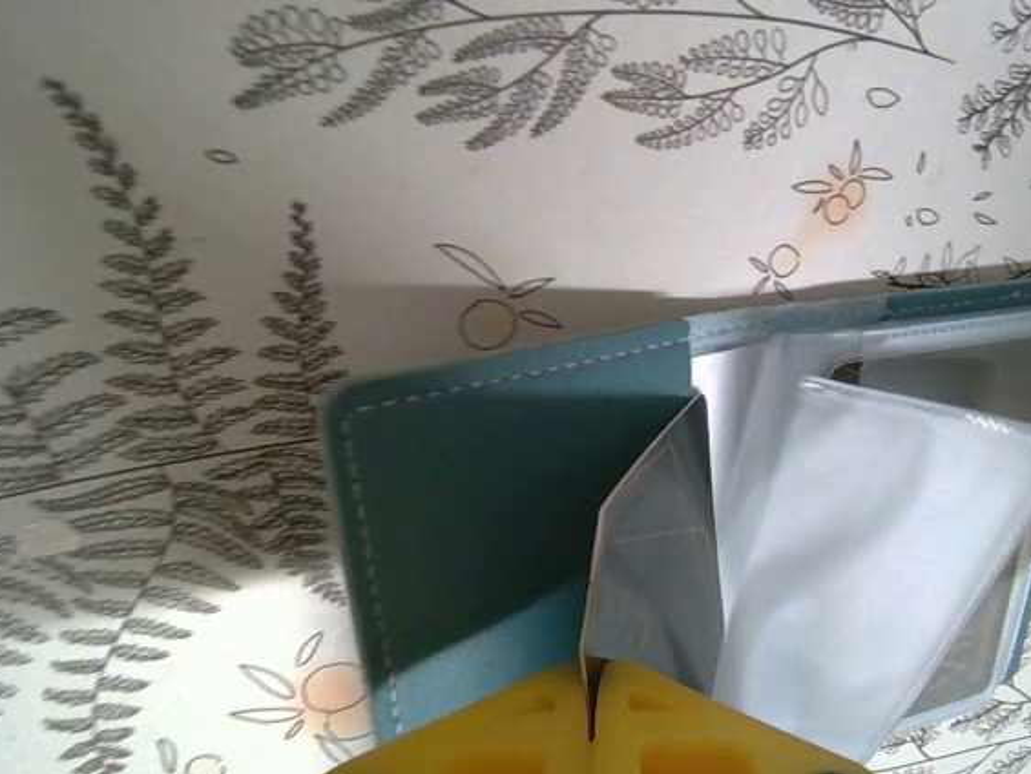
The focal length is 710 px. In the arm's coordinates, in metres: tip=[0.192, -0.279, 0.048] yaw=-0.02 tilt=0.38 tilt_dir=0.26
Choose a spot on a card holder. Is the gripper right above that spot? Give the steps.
Card holder: at (482, 512)
Spot straight below the gripper: (534, 603)
Gap right in the image ≈ -0.006 m
Gap up in the image ≈ 0.017 m
Image right, in the arm's axes = (cos(yaw), sin(yaw)) = (cos(-0.02), sin(-0.02)) = (1.000, -0.020)
Image up, in the arm's axes = (-sin(yaw), cos(yaw)) = (0.020, 1.000)
Move = gap right · image right + gap up · image up = -0.006 · (1.000, -0.020) + 0.017 · (0.020, 1.000) = (-0.006, 0.017) m
Target = tip + move = (0.192, -0.279) + (-0.006, 0.017) = (0.186, -0.262) m
Length of the move = √((-0.006)² + 0.017²) = 0.018 m
Lined up (within 0.02 m)? 0.018 < 0.02, so yes
